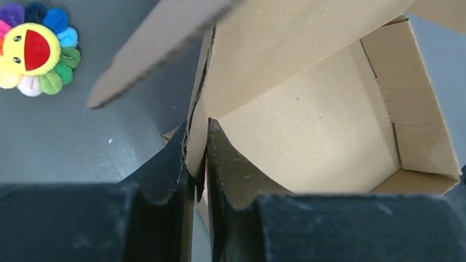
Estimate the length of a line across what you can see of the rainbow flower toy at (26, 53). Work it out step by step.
True size: about 6.6 cm
Opposite edges: (16, 87), (41, 4)
Size in the image = sqrt((41 - 16)^2 + (87 - 4)^2) = 87 px
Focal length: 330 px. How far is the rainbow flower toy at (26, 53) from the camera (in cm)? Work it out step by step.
Distance = focal length * true size / size in the image = 330 * 6.6 / 87 = 25.0 cm
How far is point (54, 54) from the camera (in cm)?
25.5
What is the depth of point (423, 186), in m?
0.36
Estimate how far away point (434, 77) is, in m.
0.43
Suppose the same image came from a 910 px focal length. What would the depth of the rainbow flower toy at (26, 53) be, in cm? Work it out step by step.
Distance = focal length * true size / size in the image = 910 * 6.6 / 87 = 69.0 cm
